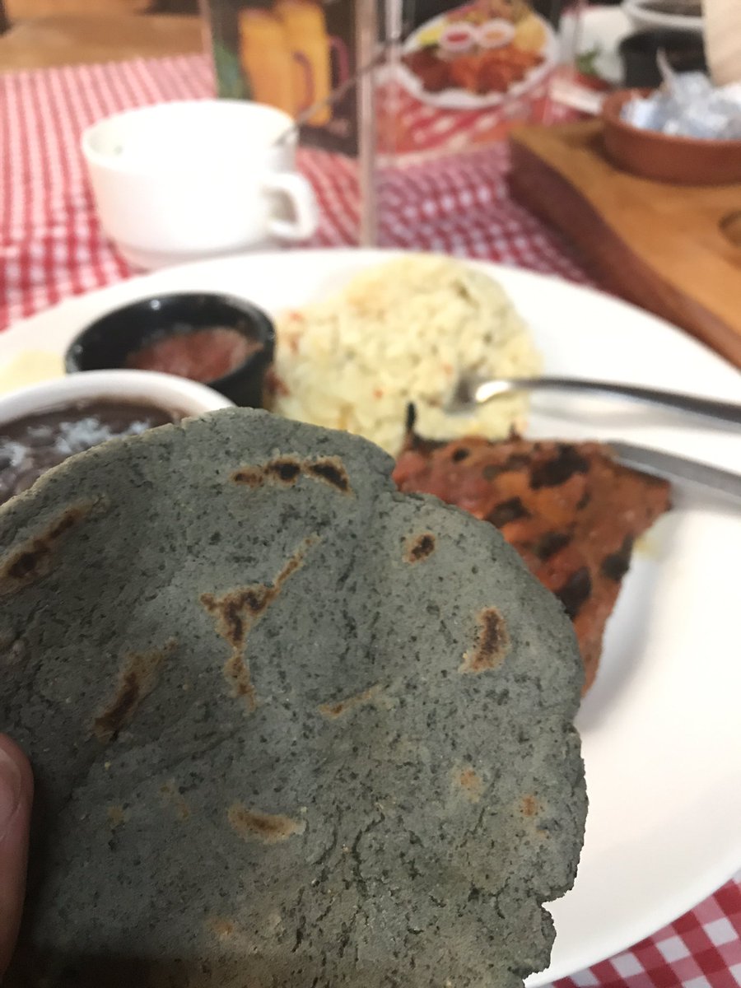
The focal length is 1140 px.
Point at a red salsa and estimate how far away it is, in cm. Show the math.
Location: (197, 352)
Edge pixels: (127, 361), (262, 347)
Size in pixels = √((262 - 127)² + (361 - 347)²) = 136 px
True size ≈ 5.0 cm
Distance from the camera = focal length · true size / size in pixels = 1140 · 5.0 / 136 = 41.9 cm
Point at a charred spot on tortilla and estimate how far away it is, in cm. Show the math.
Location: (244, 618)
Edge pixels: (232, 693), (309, 535)
Size in pixels = √((309 - 232)² + (693 - 535)²) = 176 px
True size ≈ 3.9 cm
Distance from the camera = focal length · true size / size in pixels = 1140 · 3.9 / 176 = 25.3 cm
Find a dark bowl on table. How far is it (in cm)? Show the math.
Location: (184, 341)
Edge pixels: (78, 335), (273, 349)
Size in pixels = √((273 - 78)² + (349 - 335)²) = 196 px
True size ≈ 7.2 cm
Distance from the camera = focal length · true size / size in pixels = 1140 · 7.2 / 196 = 41.9 cm
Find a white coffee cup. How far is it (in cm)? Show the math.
Location: (197, 181)
Edge pixels: (90, 174), (309, 187)
Size in pixels = √((309 - 90)² + (187 - 174)²) = 219 px
True size ≈ 9.6 cm
Distance from the camera = focal length · true size / size in pixels = 1140 · 9.6 / 219 = 50.0 cm
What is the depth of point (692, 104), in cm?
55.1
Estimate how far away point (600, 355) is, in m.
0.448
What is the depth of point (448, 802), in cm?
24.6
